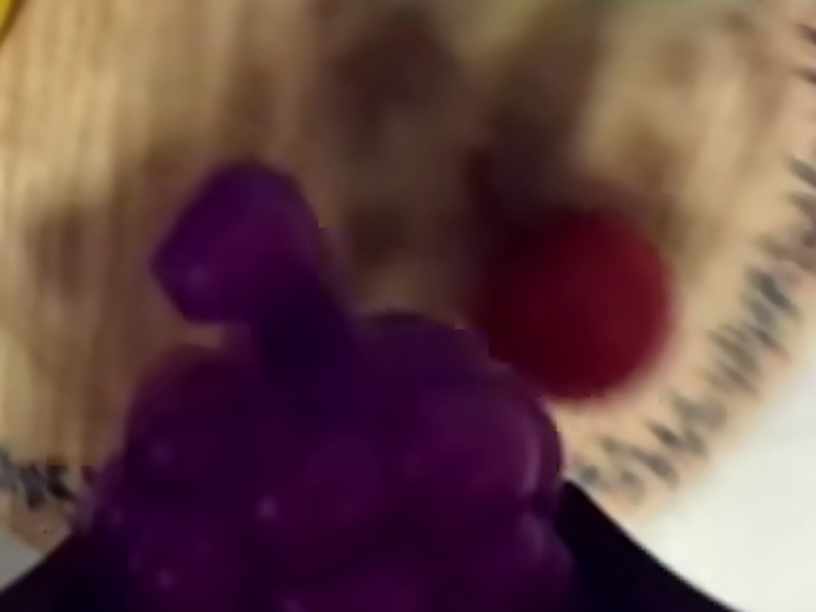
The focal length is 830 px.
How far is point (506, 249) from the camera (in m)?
0.20
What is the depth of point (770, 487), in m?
0.24
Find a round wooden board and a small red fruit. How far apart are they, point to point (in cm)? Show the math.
Round wooden board: pixel (64, 132), depth ≈ 18.0 cm
Small red fruit: pixel (574, 300), depth ≈ 16.9 cm
Offset in the image plane ≈ 12.1 cm
Depth offset = 18.0 - 16.9 = 1.1 cm
Distance = √(offset in the image plane² + depth offset²) = √(12.1² + 1.1²) = 12.1 cm
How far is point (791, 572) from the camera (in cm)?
25.4
